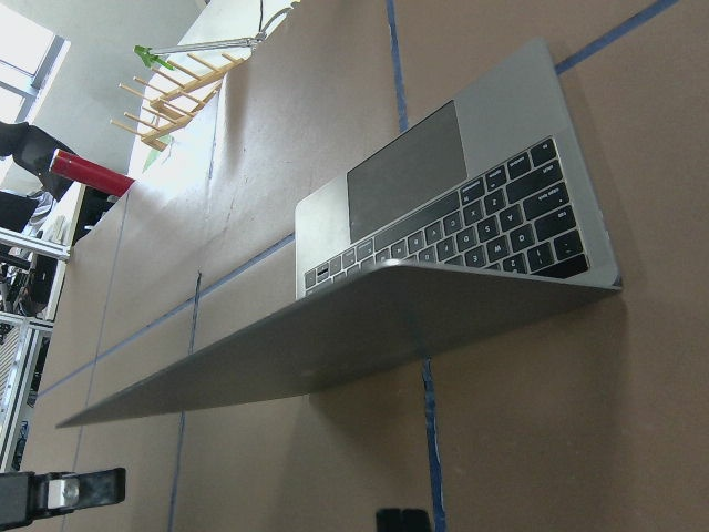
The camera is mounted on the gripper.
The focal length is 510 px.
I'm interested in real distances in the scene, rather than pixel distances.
The Euclidean distance from pixel 51,349 to pixel 65,406 measures 28.4 cm.
Of pixel 51,349 and pixel 184,471, the camera is closer to pixel 184,471.
The estimated depth of pixel 605,157 from the camera is 32.8 cm.
Between pixel 618,489 and pixel 130,183, the more distant from the lens is pixel 130,183.
Measured from the camera, pixel 444,172 is 42.1 cm away.
The distance between the lens and pixel 65,406 is 102.9 cm.
A straight line from pixel 184,471 to pixel 444,172 would be 46.1 cm long.
